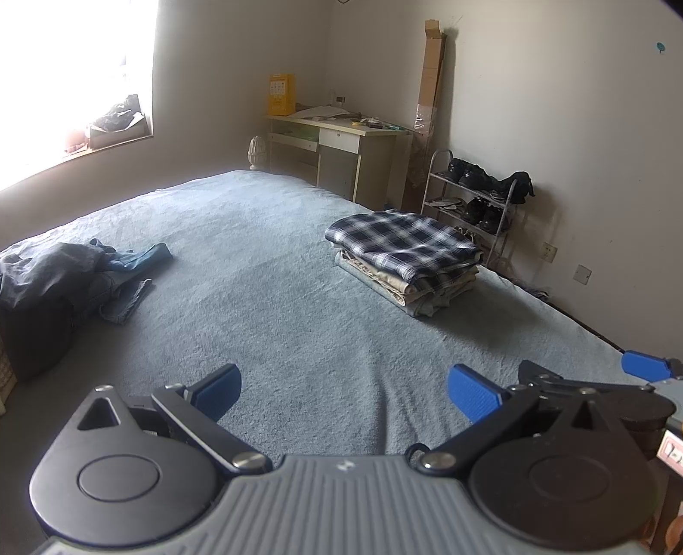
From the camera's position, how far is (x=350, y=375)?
459 mm

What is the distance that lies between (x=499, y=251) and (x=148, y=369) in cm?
161.7

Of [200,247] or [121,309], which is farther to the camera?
[200,247]

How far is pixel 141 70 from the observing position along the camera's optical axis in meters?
1.244

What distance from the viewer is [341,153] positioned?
152.4 cm

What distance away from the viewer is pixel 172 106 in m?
1.309

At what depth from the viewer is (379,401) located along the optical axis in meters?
0.426

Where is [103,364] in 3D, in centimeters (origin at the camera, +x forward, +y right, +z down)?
(39.0, -37.7, 13.2)

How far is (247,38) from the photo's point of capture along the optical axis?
1368 millimetres

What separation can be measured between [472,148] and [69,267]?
1692mm

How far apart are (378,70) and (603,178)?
1.339m

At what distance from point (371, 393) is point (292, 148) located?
5.379 ft

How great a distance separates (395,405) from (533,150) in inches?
56.48

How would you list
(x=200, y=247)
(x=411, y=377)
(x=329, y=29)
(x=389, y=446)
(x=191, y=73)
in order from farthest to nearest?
(x=329, y=29)
(x=191, y=73)
(x=200, y=247)
(x=411, y=377)
(x=389, y=446)

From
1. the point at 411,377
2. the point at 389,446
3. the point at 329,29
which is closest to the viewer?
the point at 389,446

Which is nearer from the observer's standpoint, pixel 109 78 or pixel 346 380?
pixel 346 380

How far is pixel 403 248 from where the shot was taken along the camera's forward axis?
2.023 ft

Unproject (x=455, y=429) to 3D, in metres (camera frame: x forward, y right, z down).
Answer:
(0.391, 0.159, 0.210)

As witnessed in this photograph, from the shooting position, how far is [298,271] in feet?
2.153

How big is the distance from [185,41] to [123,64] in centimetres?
68.7

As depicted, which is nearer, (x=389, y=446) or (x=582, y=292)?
(x=389, y=446)

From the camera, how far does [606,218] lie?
44.01 inches

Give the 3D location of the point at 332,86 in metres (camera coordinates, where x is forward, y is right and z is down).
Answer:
(1.821, -0.065, -1.240)
